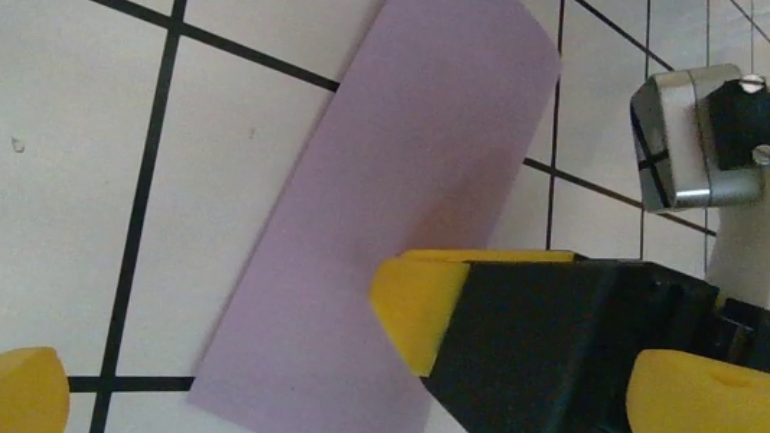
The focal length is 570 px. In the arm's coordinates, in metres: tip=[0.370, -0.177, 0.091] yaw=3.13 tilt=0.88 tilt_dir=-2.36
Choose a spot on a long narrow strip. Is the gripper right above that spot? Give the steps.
Long narrow strip: at (413, 153)
Going straight down, the gripper lands at: (151, 321)
Gap right in the picture ≈ 0.101 m
Gap up in the picture ≈ 0.055 m
Picture right, in the arm's axes = (cos(yaw), sin(yaw)) = (cos(3.13), sin(3.13)) = (-1.000, 0.012)
Picture up, in the arm's axes = (-sin(yaw), cos(yaw)) = (-0.012, -1.000)
Move = gap right × picture right + gap up × picture up = 0.101 × (-1.000, 0.012) + 0.055 × (-0.012, -1.000) = (-0.102, -0.054) m
New position = tip + move = (0.370, -0.177) + (-0.102, -0.054) = (0.268, -0.231) m
Distance to move = √((-0.102)² + (-0.054)²) = 0.115 m
Lined up (within 0.02 m)? 0.115 ≥ 0.02, so no
